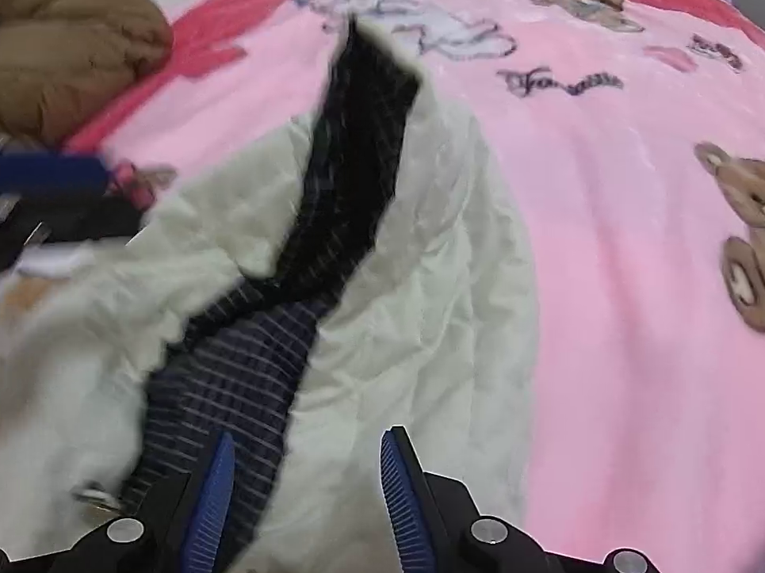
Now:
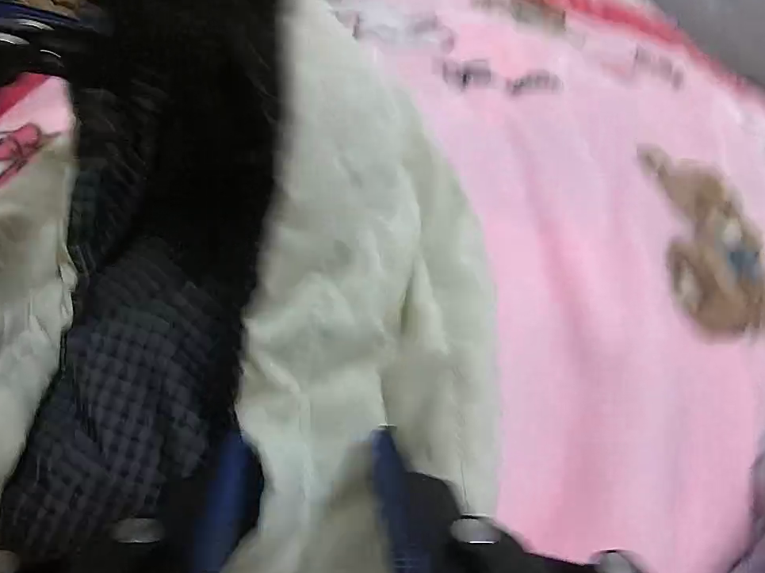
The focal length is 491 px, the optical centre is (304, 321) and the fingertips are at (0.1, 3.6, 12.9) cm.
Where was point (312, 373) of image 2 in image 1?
[364, 372]
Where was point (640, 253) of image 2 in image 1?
[695, 255]
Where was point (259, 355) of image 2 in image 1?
[325, 356]
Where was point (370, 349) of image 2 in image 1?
[409, 354]
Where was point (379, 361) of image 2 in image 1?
[418, 364]
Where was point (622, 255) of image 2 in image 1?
[677, 258]
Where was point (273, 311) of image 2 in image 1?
[342, 322]
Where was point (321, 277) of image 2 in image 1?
[380, 298]
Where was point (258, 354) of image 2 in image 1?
[324, 355]
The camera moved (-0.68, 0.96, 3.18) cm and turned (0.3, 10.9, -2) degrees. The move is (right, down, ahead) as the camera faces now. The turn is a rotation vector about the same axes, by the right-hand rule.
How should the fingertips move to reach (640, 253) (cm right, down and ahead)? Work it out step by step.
Match in image 1: (695, 255)
Lens distortion: too large to triangulate
Estimated depth ~ 25.6 cm
Right of the camera ~ 21.4 cm
Down from the camera ~ -4.3 cm
From the fingertips = (right, down, depth) - fingertips = (21.4, -4.3, 25.6) - (0.1, 3.6, 12.9) = (21.3, -7.9, 12.7) cm
If I closed now, would that point be between the fingertips? no
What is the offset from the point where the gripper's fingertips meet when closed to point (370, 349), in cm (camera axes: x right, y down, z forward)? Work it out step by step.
Match in image 1: (409, 354)
Lens distortion: too large to triangulate
Estimated depth ~ 13.1 cm
Right of the camera = (x - centre x) * depth / focal length = (370 - 304) * 13.1 / 491 = 1.8 cm
Down from the camera = (y - centre y) * depth / focal length = (349 - 321) * 13.1 / 491 = 0.7 cm
From the fingertips = (right, down, depth) - fingertips = (1.8, 0.7, 13.1) - (0.1, 3.6, 12.9) = (1.7, -2.9, 0.2) cm
If I closed now, would that point be between the fingertips? no
